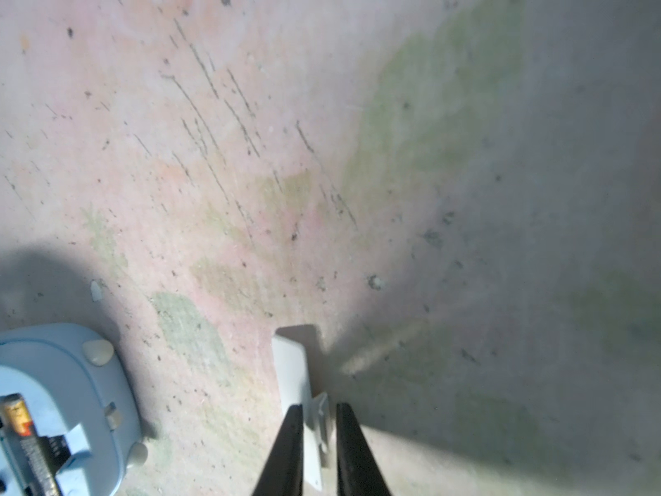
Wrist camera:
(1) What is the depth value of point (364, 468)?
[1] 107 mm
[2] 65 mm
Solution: 2
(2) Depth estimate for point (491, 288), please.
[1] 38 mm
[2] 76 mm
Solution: 2
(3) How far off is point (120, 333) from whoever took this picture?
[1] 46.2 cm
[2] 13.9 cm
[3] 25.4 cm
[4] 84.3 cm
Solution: 2
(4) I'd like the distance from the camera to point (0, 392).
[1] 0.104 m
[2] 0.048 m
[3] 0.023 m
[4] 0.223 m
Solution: 1
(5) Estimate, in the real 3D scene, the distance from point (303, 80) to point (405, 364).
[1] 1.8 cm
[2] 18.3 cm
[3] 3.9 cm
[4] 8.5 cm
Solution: 4
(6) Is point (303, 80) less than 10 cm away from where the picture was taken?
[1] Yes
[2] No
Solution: 1
